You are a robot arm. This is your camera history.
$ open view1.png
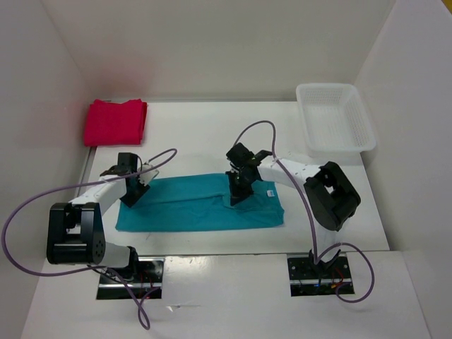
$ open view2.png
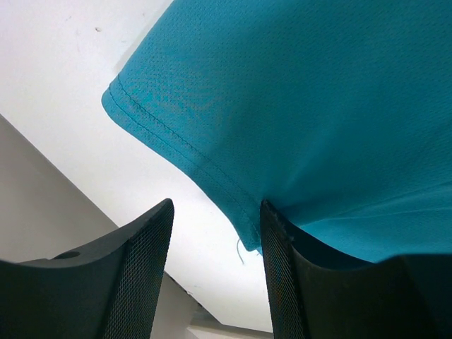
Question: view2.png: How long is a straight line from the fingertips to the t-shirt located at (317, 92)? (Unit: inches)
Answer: 3.0 inches.

